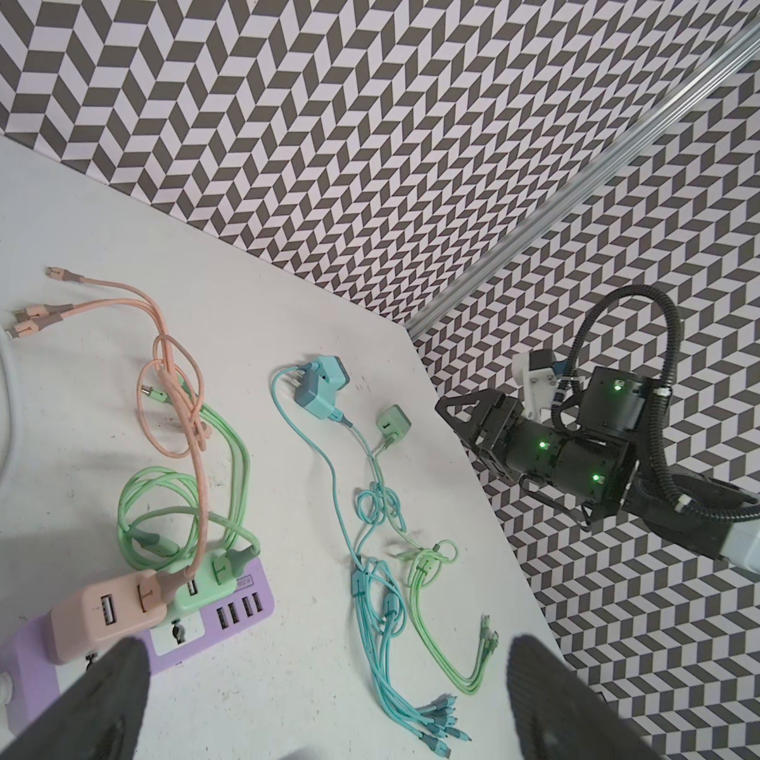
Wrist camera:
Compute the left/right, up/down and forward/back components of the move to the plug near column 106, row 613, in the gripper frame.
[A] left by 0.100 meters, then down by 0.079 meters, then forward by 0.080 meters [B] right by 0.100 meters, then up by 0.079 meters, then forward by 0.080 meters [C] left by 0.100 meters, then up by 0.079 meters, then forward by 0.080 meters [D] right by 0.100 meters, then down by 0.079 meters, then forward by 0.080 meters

[A] left by 0.100 meters, then down by 0.079 meters, then forward by 0.080 meters

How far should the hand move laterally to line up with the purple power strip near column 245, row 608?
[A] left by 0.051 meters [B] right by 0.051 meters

[A] left by 0.051 meters

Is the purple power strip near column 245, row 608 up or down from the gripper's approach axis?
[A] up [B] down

[B] down

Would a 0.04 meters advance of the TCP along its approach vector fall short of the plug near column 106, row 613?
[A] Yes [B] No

[A] Yes

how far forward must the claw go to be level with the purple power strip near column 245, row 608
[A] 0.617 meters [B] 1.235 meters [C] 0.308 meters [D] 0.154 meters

[D] 0.154 meters

